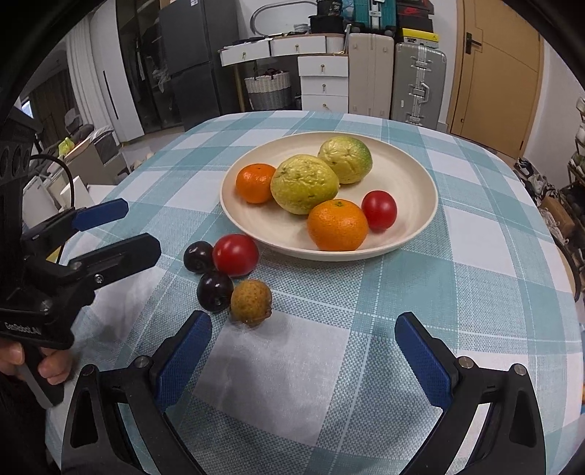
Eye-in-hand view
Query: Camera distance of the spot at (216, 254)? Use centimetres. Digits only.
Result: 13.9
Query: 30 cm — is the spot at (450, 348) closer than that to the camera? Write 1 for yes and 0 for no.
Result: 1
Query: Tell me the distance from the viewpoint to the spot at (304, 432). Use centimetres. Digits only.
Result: 9.4
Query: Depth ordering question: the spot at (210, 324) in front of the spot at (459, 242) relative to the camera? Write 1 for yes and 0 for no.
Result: 1
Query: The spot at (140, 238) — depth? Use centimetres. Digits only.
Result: 8.5
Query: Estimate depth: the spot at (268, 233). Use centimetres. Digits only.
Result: 18.0
